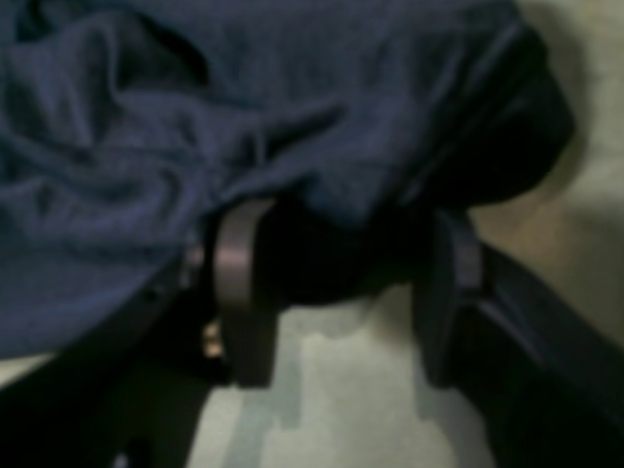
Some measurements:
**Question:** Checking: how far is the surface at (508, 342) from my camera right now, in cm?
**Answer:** approx. 6.7 cm

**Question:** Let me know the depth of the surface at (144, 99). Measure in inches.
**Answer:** approx. 6.0 in

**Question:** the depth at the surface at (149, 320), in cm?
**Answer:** approx. 7.4 cm

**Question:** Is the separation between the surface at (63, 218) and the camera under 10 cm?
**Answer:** nope

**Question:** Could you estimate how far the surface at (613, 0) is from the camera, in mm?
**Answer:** approx. 111 mm

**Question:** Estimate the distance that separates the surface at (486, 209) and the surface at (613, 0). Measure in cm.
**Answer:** approx. 6.1 cm

